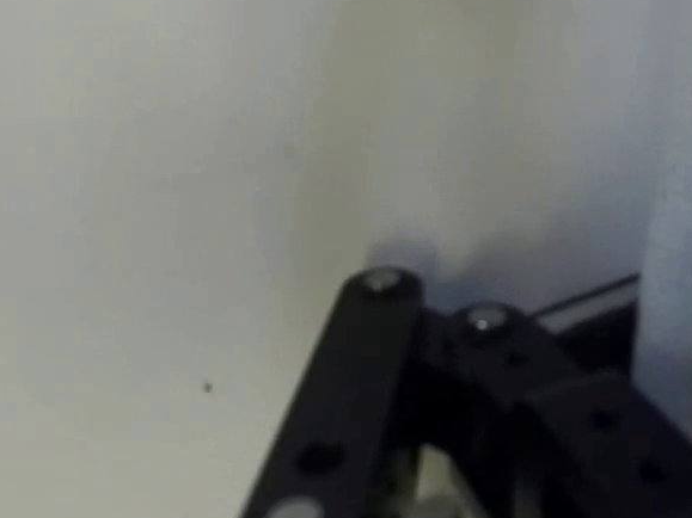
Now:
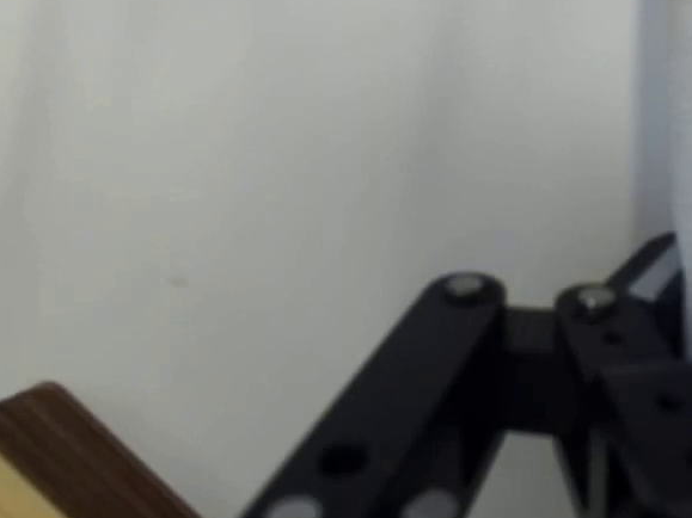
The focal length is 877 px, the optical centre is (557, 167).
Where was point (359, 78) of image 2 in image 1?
out of view
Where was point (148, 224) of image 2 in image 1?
out of view
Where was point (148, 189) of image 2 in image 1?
out of view
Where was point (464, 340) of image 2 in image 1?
on the gripper
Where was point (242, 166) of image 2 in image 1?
out of view
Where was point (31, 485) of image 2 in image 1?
out of view
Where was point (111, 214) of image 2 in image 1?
out of view
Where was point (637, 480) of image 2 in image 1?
on the gripper
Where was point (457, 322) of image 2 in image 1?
on the gripper
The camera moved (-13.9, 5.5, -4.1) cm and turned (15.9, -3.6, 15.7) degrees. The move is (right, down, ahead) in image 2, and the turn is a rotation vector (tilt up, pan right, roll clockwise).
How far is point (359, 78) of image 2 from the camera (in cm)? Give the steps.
Same point in image 1: out of view, so can't triangulate
Estimated depth ≈ 18.3 cm
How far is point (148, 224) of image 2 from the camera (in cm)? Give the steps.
Same point in image 1: out of view, so can't triangulate
Estimated depth ≈ 18.3 cm
